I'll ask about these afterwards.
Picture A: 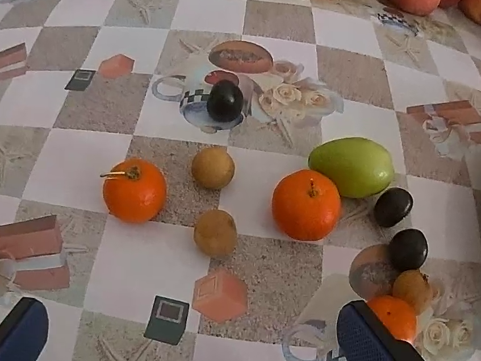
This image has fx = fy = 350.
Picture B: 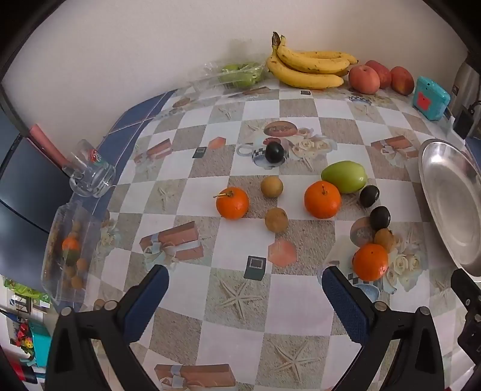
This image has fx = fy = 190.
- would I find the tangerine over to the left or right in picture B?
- right
